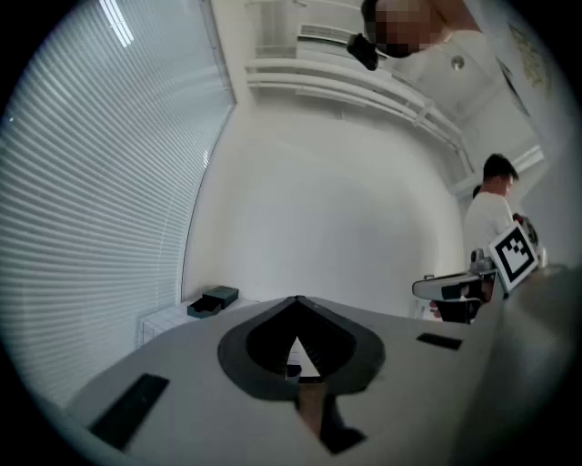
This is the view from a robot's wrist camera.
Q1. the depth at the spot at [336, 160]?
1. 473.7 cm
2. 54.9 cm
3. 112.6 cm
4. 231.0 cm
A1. 3

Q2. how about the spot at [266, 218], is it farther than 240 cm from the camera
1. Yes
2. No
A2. 2

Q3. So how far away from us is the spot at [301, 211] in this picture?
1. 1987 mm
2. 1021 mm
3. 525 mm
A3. 2

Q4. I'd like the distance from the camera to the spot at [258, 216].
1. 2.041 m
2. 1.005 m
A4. 2

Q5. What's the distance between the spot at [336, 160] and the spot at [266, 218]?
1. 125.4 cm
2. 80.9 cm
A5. 2

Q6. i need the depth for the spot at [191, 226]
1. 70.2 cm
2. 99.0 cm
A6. 1

